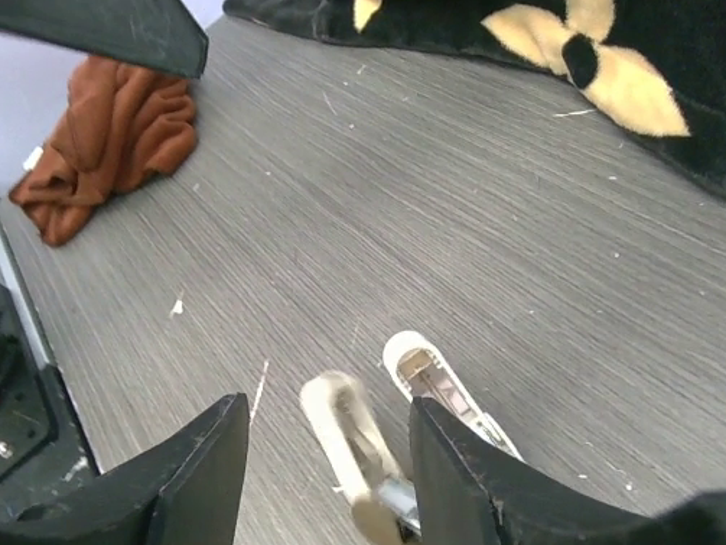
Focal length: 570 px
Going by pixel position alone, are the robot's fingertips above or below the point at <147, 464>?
above
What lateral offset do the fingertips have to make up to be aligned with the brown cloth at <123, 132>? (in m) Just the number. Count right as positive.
-0.177
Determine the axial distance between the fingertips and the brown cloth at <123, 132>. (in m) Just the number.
0.356
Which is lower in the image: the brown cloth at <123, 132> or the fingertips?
the fingertips
